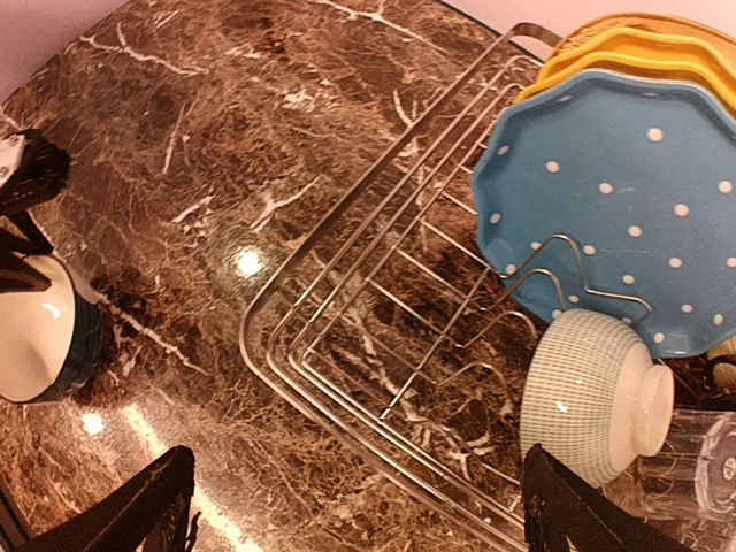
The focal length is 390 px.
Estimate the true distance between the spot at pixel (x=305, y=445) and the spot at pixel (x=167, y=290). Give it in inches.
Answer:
6 inches
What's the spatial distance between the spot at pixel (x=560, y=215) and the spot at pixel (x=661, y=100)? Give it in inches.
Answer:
4 inches
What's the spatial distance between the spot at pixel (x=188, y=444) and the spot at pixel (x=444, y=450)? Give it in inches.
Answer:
7 inches
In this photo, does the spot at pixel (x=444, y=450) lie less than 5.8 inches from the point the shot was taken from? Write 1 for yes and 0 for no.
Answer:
0
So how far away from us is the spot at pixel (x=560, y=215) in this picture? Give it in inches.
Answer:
9 inches
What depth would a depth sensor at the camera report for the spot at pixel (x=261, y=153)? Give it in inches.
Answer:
13 inches
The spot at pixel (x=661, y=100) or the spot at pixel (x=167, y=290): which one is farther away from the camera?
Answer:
The spot at pixel (x=167, y=290)
